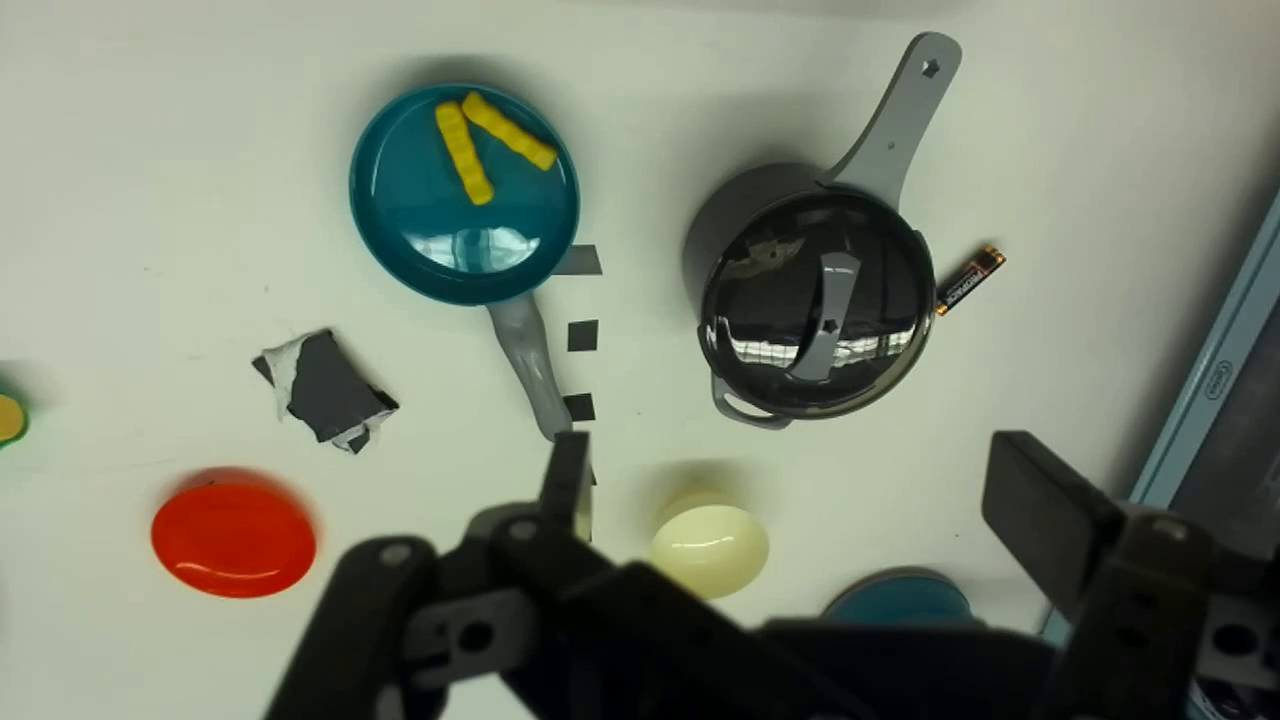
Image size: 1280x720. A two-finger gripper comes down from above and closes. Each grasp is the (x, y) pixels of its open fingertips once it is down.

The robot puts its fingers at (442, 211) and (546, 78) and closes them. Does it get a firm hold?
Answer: Yes

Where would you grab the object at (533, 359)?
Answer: [[522, 209], [586, 273]]

